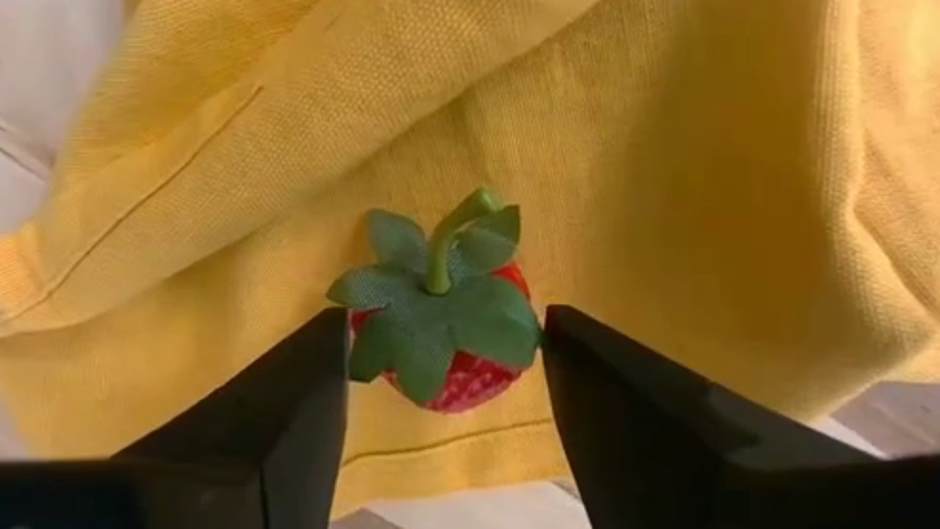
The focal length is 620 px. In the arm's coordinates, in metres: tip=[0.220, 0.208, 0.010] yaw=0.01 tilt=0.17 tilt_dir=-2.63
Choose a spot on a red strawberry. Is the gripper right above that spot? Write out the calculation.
Red strawberry: at (446, 339)
Where the gripper would land: (454, 330)
Gap right in the image: about -0.002 m
Gap up in the image: about -0.001 m
Image right, in the arm's axes = (cos(yaw), sin(yaw)) = (cos(0.01), sin(0.01)) = (1.000, 0.010)
Image up, in the arm's axes = (-sin(yaw), cos(yaw)) = (-0.010, 1.000)
Move = gap right * image right + gap up * image up = -0.002 * (1.000, 0.010) + (-0.001) * (-0.010, 1.000) = (-0.002, -0.001) m
Goal = tip + move = (0.220, 0.208) + (-0.002, -0.001) = (0.218, 0.207) m
Distance to move = sqrt((-0.002)^2 + (-0.001)^2) = 0.002 m
Lined up (within 0.02 m)? 0.002 < 0.02, so yes
